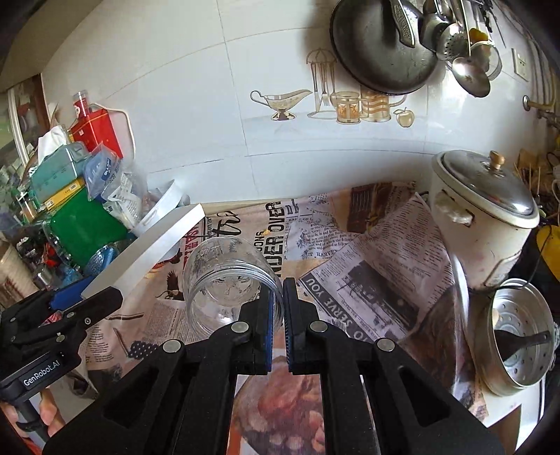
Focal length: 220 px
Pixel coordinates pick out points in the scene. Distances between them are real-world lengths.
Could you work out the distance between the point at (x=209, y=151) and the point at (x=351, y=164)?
34.0 centimetres
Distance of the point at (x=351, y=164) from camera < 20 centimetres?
nope
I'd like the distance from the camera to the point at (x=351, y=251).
42.3 centimetres
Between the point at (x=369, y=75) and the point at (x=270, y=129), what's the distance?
24.2 centimetres
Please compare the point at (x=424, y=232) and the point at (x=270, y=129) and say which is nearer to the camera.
the point at (x=424, y=232)
